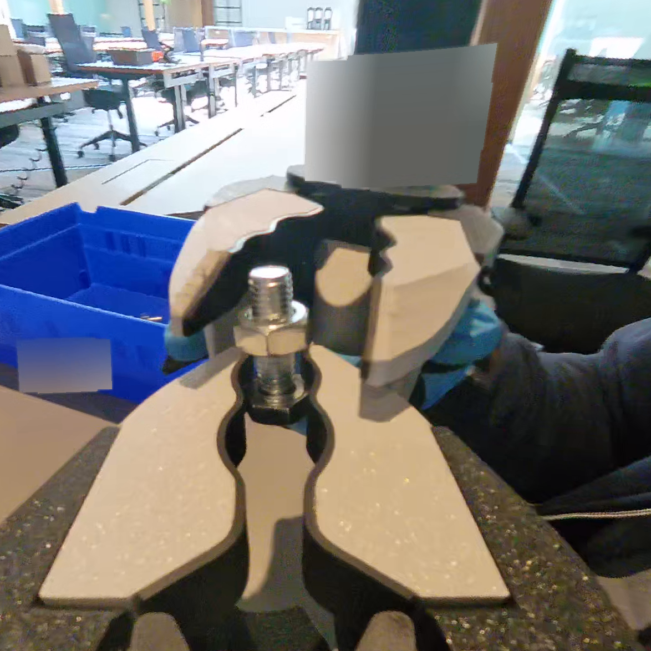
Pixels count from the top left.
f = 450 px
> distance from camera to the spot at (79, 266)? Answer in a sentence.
I'd estimate 0.556 m.
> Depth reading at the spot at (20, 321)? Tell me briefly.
0.365 m.
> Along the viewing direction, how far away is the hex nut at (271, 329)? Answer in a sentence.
It's 0.098 m away.
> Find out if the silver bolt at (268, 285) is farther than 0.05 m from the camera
yes
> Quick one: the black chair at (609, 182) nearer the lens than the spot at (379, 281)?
no
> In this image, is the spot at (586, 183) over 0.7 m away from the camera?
yes
